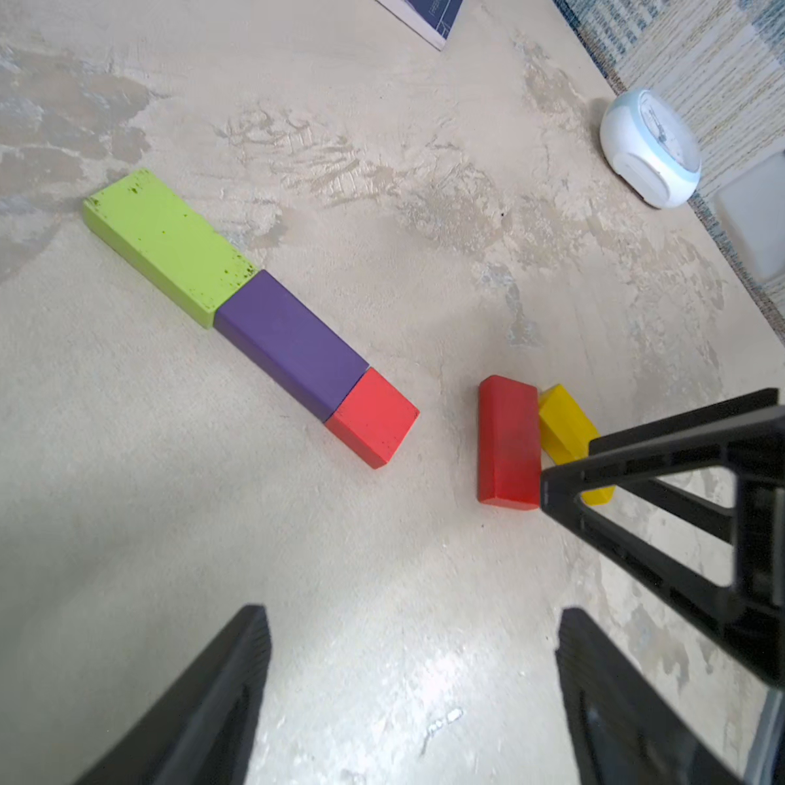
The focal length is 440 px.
**What's the depth of the red block at (508, 441) in this frame?
Options: 4.0 in | 8.9 in | 1.8 in**
8.9 in

**How much do the fingers need to go left or right to get in line with the red block at (508, 441)?
Options: 1.8 in right | 1.8 in left**
1.8 in right

